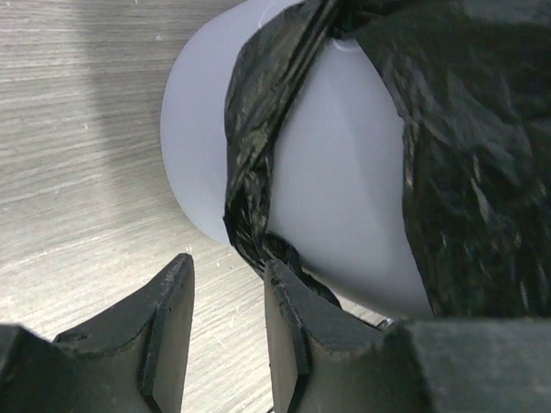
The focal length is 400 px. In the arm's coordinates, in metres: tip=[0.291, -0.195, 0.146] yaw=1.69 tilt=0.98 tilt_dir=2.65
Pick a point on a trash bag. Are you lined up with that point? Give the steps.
Trash bag: at (500, 66)
Where the gripper would land if it went straight down: (92, 226)
Gap right in the picture ≈ 0.024 m
Gap up in the picture ≈ 0.062 m
Picture right, in the arm's axes = (cos(yaw), sin(yaw)) = (cos(1.69), sin(1.69)) = (-0.119, 0.993)
Picture up, in the arm's axes = (-sin(yaw), cos(yaw)) = (-0.993, -0.119)
Move = gap right × picture right + gap up × picture up = 0.024 × (-0.119, 0.993) + 0.062 × (-0.993, -0.119) = (-0.064, 0.016) m
Goal = tip + move = (0.291, -0.195) + (-0.064, 0.016) = (0.227, -0.179) m
Length of the move = √((-0.064)² + 0.016²) = 0.066 m
Lined up (within 0.02 m)? 0.066 ≥ 0.02, so no
